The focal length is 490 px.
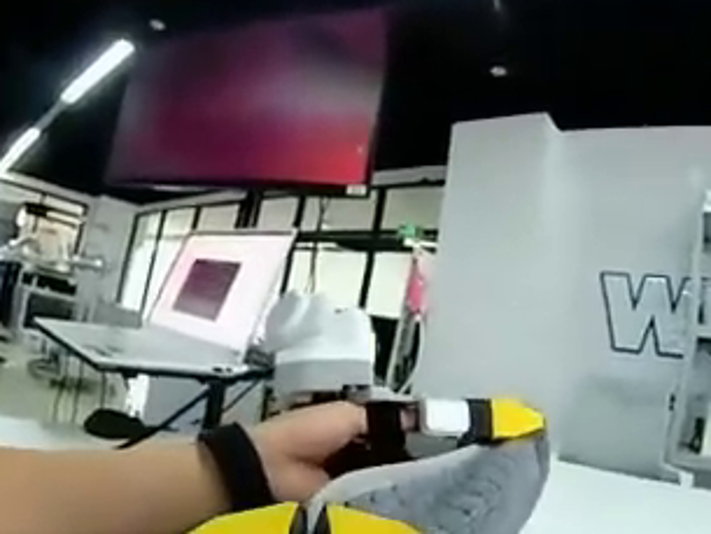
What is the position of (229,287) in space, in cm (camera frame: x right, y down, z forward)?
(-22.0, 3.7, 84.5)

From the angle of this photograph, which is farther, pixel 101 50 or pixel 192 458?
pixel 101 50

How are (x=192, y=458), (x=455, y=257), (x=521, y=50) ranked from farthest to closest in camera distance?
(x=455, y=257) → (x=521, y=50) → (x=192, y=458)

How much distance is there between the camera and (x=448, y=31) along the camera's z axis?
8.913ft

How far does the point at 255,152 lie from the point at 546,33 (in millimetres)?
2437

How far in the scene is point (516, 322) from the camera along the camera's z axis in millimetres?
2827

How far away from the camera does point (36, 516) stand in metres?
0.18

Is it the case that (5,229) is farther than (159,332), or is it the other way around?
(5,229)

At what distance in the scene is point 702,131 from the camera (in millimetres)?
2434

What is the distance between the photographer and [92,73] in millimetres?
3157

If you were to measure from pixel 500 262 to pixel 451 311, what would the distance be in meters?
0.43

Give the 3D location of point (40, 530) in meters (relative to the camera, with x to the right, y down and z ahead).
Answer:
(-0.154, 0.133, 0.183)

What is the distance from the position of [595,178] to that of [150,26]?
3.15 m

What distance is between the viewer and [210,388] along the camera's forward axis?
88.9 centimetres

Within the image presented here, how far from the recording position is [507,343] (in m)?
2.82

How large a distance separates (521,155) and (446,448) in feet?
10.04

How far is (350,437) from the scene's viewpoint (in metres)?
0.29

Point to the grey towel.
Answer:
(446, 521)
